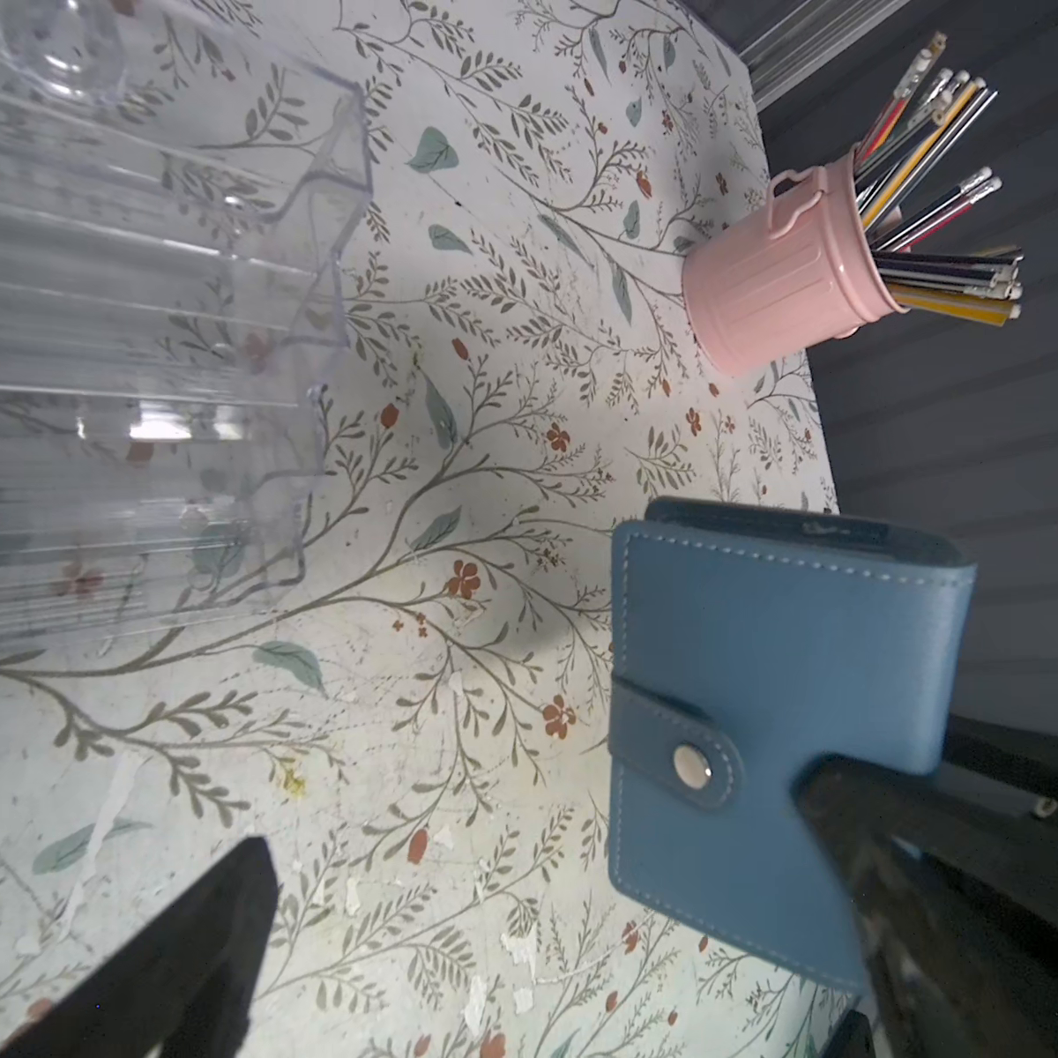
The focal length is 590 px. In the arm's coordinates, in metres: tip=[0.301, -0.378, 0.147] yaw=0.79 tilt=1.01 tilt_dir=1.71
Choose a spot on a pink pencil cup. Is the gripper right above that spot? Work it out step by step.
Pink pencil cup: pixel (786, 288)
Going straight down, the gripper lands at: (263, 796)
Error right in the image ≈ 0.244 m
Error up in the image ≈ 0.251 m
Image right, in the arm's axes = (cos(yaw), sin(yaw)) = (cos(0.79), sin(0.79)) = (0.704, 0.710)
Image up, in the arm's axes = (-sin(yaw), cos(yaw)) = (-0.710, 0.704)
Move = error right × image right + error up × image up = 0.244 × (0.704, 0.710) + 0.251 × (-0.710, 0.704) = (-0.006, 0.350) m
New position = tip + move = (0.301, -0.378) + (-0.006, 0.350) = (0.295, -0.028) m
Distance to move = √((-0.006)² + 0.350²) = 0.350 m
Lined up (within 0.02 m)? 0.350 ≥ 0.02, so no
